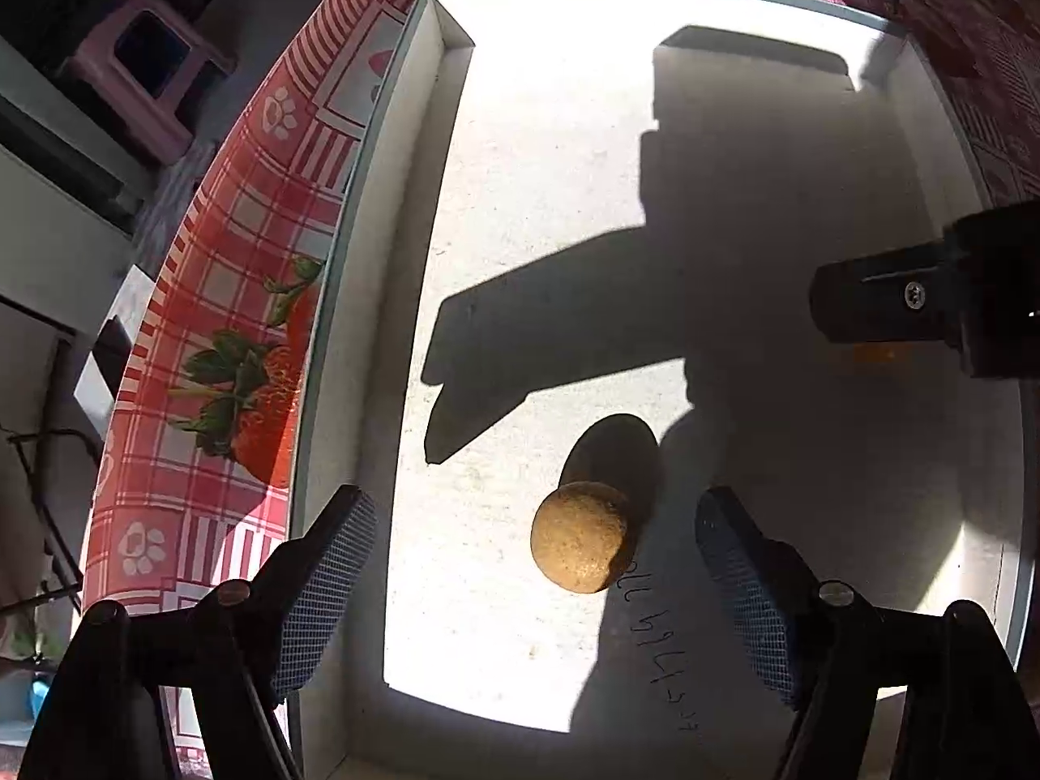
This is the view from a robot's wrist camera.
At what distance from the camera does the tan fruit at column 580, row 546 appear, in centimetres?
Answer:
about 11.3cm
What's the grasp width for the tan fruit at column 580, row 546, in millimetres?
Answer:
about 25mm
